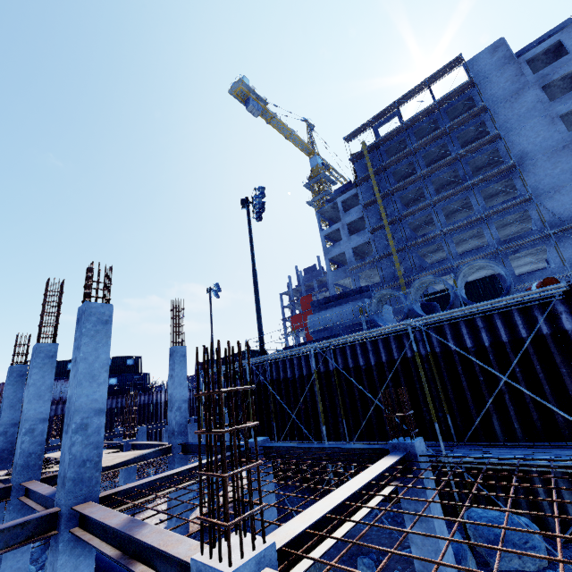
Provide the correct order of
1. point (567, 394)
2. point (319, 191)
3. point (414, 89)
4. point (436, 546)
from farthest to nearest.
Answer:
point (319, 191) > point (414, 89) > point (567, 394) > point (436, 546)

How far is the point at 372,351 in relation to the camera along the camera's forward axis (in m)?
11.7

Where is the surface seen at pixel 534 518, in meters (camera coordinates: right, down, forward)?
(6.88, 6.46, 7.93)

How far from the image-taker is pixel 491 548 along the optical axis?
280cm

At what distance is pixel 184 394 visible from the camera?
1302cm

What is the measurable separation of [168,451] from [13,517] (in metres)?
4.79

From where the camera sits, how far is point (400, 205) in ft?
122

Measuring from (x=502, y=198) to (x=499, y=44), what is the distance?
17.3m

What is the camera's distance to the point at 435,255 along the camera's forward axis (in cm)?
3803

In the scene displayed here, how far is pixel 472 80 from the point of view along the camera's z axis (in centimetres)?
3275

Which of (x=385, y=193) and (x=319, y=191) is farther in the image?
(x=319, y=191)

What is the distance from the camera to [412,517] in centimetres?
597

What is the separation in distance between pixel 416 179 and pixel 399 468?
3680cm

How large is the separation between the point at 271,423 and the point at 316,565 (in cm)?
661

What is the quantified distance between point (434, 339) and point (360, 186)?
3578 centimetres

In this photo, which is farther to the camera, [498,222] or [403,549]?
[498,222]

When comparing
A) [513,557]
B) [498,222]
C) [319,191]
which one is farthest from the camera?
[319,191]

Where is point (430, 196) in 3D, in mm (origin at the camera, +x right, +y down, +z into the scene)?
(17443, -10855, 34562)

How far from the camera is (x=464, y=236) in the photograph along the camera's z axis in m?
33.6

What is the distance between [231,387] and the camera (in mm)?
3229

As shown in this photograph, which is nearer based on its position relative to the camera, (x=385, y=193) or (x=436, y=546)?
(x=436, y=546)

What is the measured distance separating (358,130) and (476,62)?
14890 mm

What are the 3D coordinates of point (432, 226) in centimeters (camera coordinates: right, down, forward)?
(1986, -808, 3888)
